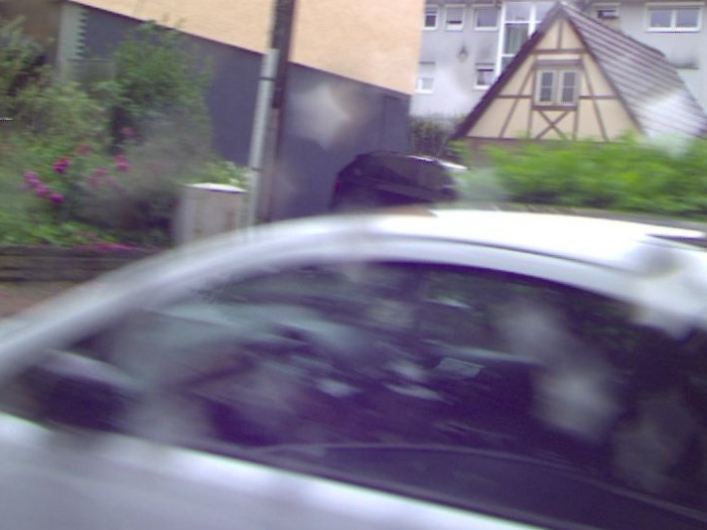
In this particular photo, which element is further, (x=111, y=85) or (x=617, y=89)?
(x=617, y=89)

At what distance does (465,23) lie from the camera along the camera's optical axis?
1611 inches

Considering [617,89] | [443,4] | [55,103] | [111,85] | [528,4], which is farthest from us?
[443,4]

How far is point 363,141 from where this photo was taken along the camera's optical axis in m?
21.1

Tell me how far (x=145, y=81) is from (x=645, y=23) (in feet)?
92.6

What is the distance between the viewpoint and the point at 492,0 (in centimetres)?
3999

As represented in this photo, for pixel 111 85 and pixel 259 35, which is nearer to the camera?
pixel 111 85

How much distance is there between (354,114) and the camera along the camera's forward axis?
20.7 meters

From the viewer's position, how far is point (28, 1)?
15.0 metres

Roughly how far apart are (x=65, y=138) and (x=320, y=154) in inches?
328

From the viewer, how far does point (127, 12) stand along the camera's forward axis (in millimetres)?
15537

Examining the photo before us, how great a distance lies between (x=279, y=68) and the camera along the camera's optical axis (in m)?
11.6

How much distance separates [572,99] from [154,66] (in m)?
16.8

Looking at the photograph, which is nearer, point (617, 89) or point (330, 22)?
point (330, 22)

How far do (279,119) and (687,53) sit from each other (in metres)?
28.9

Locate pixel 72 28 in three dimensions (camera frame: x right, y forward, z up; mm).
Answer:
(-4246, 14793, 3454)

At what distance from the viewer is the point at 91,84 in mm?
14435

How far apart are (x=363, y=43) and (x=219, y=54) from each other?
4250 millimetres

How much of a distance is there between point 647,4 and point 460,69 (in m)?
8.20

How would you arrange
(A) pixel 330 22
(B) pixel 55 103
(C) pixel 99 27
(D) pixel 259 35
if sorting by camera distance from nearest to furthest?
(B) pixel 55 103
(C) pixel 99 27
(D) pixel 259 35
(A) pixel 330 22

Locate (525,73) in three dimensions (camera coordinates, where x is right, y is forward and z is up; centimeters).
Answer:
(447, 2493, 477)

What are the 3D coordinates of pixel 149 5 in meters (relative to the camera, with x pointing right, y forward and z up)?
(-3.32, 15.82, 4.06)

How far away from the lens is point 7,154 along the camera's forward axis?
457 inches
